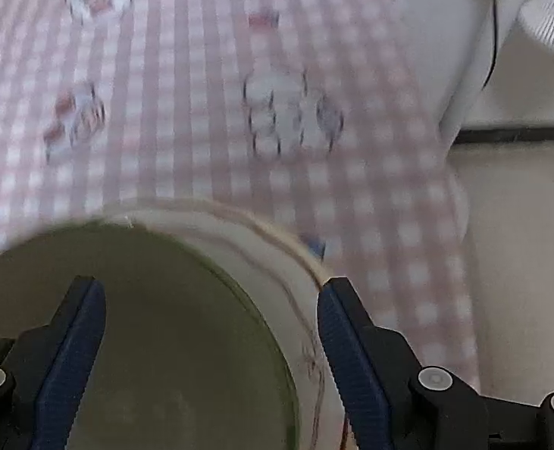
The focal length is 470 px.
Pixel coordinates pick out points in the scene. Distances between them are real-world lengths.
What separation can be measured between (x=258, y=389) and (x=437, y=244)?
0.178m

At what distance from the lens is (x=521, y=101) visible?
0.965 metres

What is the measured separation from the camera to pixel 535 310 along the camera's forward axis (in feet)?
3.201

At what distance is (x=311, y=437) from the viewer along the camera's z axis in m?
0.184

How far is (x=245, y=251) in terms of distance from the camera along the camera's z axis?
0.216 meters

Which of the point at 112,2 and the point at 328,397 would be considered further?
the point at 112,2

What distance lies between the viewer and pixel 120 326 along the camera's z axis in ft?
0.468

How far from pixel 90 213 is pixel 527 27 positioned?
0.552 m

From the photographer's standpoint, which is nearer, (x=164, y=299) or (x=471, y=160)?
(x=164, y=299)

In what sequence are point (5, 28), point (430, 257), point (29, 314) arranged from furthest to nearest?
point (5, 28), point (430, 257), point (29, 314)

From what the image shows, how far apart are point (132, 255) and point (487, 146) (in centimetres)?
118.3

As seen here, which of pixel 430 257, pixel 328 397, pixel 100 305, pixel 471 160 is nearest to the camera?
pixel 100 305

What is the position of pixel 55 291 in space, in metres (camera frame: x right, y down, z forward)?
(-0.072, 0.023, 0.140)

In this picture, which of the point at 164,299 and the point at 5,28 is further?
the point at 5,28

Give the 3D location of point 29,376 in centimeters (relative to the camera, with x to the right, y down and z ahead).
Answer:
(-4.5, 3.0, 7.5)

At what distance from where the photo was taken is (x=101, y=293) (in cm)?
11.0

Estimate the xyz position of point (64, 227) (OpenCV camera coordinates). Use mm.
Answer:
(-68, 2, 140)

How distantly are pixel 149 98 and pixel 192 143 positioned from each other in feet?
0.182

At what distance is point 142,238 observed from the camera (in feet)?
0.452

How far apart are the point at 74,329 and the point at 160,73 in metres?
0.280

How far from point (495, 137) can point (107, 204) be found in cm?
107.0

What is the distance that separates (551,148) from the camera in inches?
44.24

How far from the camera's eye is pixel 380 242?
271mm
